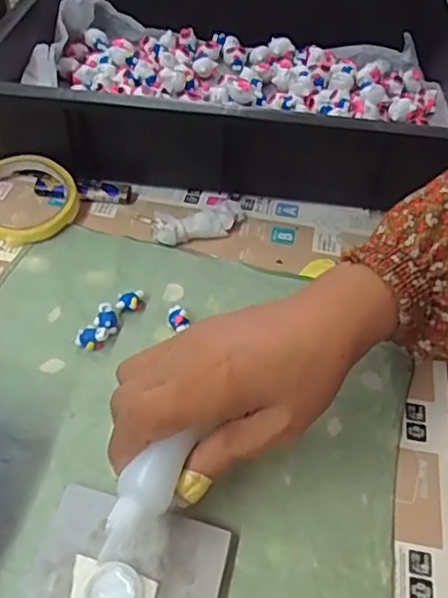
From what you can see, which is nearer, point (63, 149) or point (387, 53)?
point (63, 149)

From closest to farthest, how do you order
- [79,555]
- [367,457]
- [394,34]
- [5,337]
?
[79,555] → [367,457] → [5,337] → [394,34]

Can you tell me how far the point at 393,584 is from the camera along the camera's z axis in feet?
1.115

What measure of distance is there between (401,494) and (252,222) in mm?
244

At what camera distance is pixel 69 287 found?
18.10 inches

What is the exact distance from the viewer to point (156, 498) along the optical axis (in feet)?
1.004

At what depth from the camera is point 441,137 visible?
0.452 metres

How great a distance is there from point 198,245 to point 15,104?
7.12 inches

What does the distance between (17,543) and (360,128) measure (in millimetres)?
360

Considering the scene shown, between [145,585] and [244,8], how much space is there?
23.42 inches

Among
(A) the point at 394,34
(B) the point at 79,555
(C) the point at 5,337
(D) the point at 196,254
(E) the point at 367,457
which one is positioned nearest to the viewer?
(B) the point at 79,555

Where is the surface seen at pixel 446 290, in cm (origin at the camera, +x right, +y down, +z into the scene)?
(12.4, -0.5, 34.0)

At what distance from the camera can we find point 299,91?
0.601 m

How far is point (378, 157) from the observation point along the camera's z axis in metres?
0.469

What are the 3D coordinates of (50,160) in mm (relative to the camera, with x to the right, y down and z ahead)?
(-146, -117, 514)

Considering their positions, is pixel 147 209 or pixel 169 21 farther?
pixel 169 21

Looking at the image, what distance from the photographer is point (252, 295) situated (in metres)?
0.470

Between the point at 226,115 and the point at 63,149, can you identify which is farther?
the point at 63,149

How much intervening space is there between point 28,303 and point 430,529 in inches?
12.03

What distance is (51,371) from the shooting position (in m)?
0.414

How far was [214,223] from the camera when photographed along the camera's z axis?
495 millimetres

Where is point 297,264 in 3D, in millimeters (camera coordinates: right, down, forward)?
(59, -28, 485)

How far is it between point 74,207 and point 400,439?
30.6 centimetres
